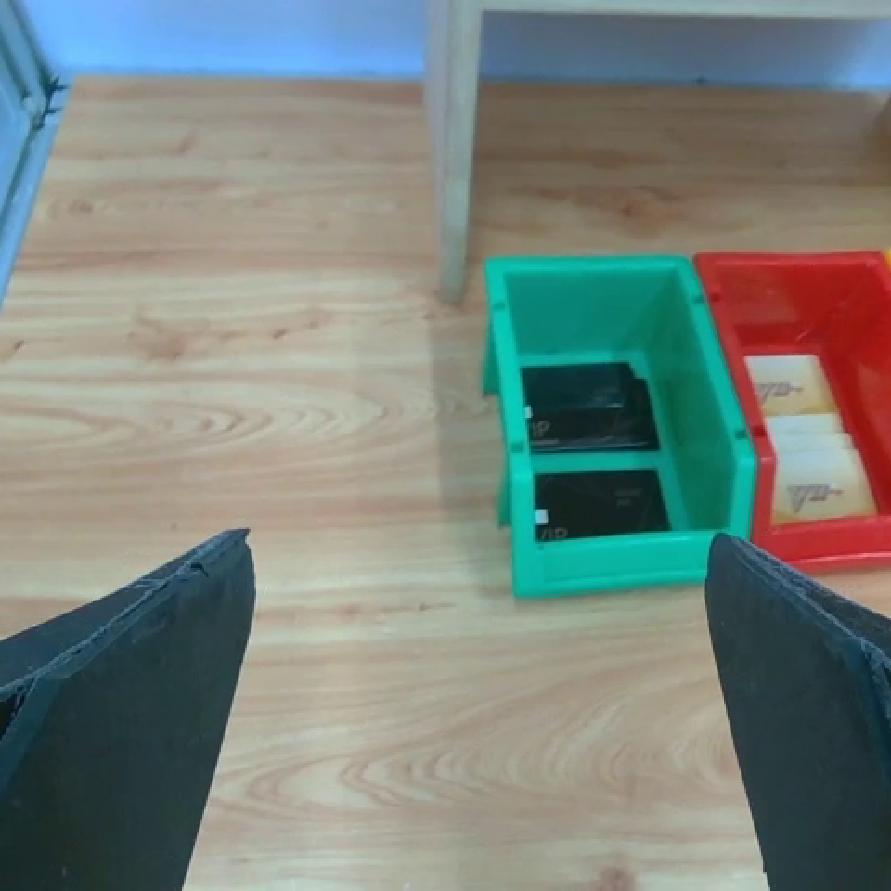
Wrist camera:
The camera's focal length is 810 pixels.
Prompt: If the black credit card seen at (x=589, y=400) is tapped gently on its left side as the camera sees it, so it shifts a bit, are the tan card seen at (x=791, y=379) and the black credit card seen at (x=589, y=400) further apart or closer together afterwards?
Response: closer together

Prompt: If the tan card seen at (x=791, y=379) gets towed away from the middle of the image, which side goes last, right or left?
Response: left

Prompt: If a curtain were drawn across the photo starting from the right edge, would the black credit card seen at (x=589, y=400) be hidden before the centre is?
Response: yes

